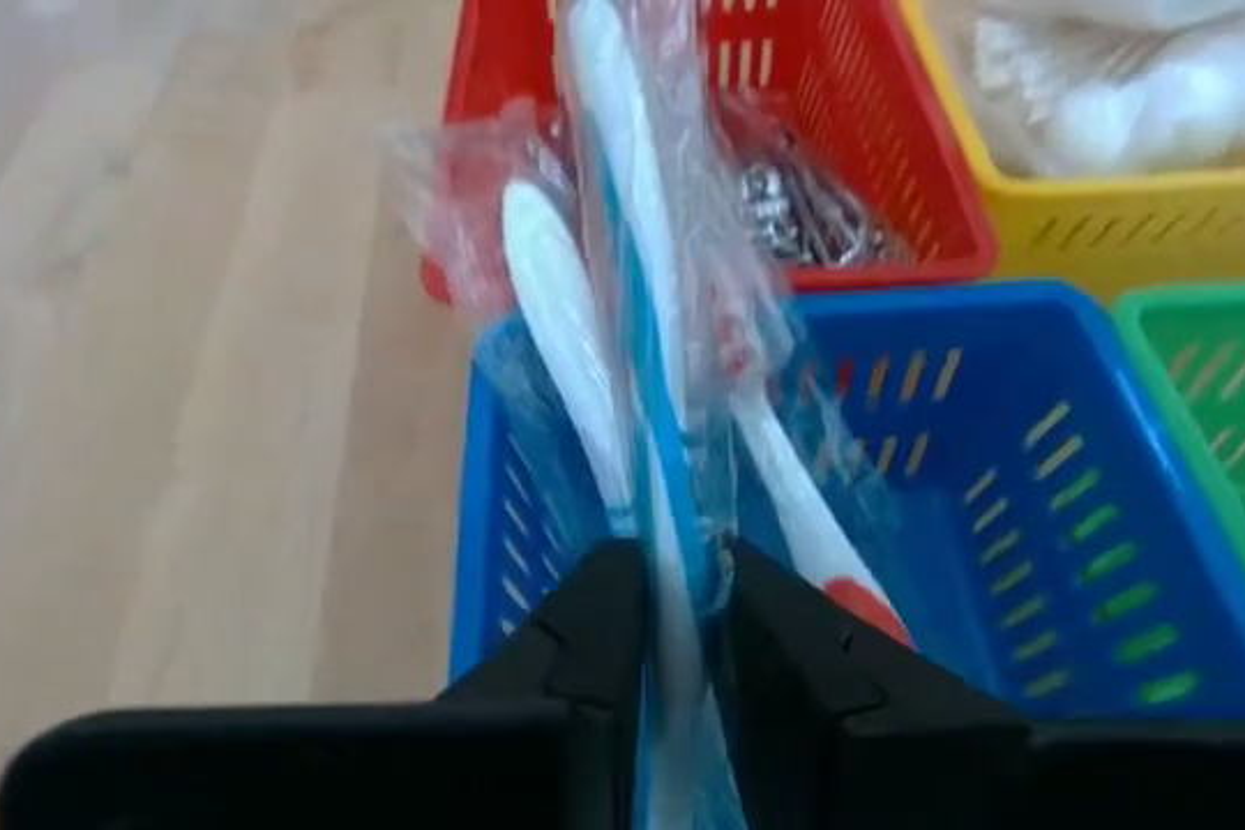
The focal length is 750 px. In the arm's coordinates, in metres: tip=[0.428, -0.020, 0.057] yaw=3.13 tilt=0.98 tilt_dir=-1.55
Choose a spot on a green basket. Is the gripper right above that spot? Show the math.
Green basket: pixel (1227, 342)
Where the gripper would land: (670, 553)
Error right in the image ≈ 0.108 m
Error up in the image ≈ 0.046 m
Image right, in the arm's axes = (cos(yaw), sin(yaw)) = (cos(3.13), sin(3.13)) = (-1.000, 0.012)
Image up, in the arm's axes = (-sin(yaw), cos(yaw)) = (-0.012, -1.000)
Move = error right * image right + error up * image up = 0.108 * (-1.000, 0.012) + 0.046 * (-0.012, -1.000) = (-0.109, -0.045) m
New position = tip + move = (0.428, -0.020) + (-0.109, -0.045) = (0.319, -0.065) m
Length of the move = sqrt((-0.109)^2 + (-0.045)^2) = 0.118 m
Lined up (within 0.02 m)? 0.118 >= 0.02, so no
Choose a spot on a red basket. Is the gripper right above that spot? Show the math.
Red basket: pixel (821, 54)
Where the gripper would land: (670, 553)
Error right in the image ≈ 0.057 m
Error up in the image ≈ 0.178 m
Image right, in the arm's axes = (cos(yaw), sin(yaw)) = (cos(3.13), sin(3.13)) = (-1.000, 0.012)
Image up, in the arm's axes = (-sin(yaw), cos(yaw)) = (-0.012, -1.000)
Move = error right * image right + error up * image up = 0.057 * (-1.000, 0.012) + 0.178 * (-0.012, -1.000) = (-0.059, -0.177) m
New position = tip + move = (0.428, -0.020) + (-0.059, -0.177) = (0.369, -0.197) m
Length of the move = sqrt((-0.059)^2 + (-0.177)^2) = 0.187 m
Lined up (within 0.02 m)? 0.187 >= 0.02, so no
